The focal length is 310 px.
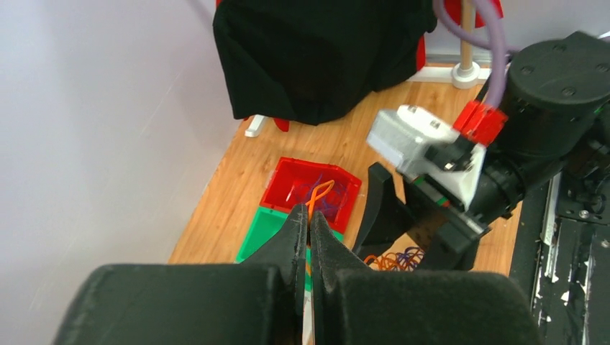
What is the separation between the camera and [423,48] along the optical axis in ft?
2.232

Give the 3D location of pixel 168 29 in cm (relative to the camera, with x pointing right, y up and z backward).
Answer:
(-30.1, 31.0, -65.3)

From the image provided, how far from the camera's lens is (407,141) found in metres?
0.176

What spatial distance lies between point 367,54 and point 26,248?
0.705m

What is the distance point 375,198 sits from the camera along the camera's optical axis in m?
0.252

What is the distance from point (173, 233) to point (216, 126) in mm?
296

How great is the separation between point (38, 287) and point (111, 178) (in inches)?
8.74

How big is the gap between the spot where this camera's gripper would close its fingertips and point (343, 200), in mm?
483

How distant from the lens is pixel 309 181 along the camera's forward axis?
0.719 meters

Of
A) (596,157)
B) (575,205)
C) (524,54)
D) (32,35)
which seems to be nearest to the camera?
(524,54)

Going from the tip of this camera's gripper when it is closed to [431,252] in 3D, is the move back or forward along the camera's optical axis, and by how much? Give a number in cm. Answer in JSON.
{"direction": "forward", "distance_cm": 6.4}

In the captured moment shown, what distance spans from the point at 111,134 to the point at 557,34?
95.2cm

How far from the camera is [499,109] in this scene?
0.209 metres

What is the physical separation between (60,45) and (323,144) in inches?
20.82

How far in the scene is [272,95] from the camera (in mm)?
577

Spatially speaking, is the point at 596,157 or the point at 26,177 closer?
the point at 596,157

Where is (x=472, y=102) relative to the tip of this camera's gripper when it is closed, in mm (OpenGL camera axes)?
(89, 58, -19)

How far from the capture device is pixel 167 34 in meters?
0.653

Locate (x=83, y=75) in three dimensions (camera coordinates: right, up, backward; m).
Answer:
(-0.397, 0.175, -0.537)

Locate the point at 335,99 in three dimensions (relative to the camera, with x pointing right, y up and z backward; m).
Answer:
(0.057, 0.174, -0.710)

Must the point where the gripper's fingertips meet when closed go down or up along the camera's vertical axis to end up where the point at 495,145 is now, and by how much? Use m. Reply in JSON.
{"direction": "up", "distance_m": 0.041}

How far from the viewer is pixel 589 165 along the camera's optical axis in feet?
0.807

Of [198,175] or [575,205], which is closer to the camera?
[575,205]

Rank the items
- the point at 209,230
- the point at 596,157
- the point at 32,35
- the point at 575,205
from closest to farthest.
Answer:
1. the point at 596,157
2. the point at 32,35
3. the point at 575,205
4. the point at 209,230

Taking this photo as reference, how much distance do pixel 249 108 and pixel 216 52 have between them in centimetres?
28.8

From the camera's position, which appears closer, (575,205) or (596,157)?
(596,157)

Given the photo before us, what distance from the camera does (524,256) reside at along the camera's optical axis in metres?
0.516
